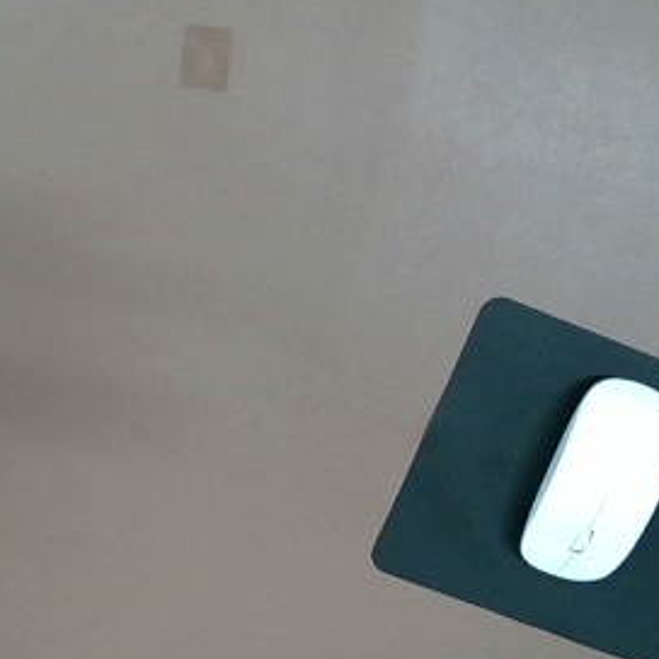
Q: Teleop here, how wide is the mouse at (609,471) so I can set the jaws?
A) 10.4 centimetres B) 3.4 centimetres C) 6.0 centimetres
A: C
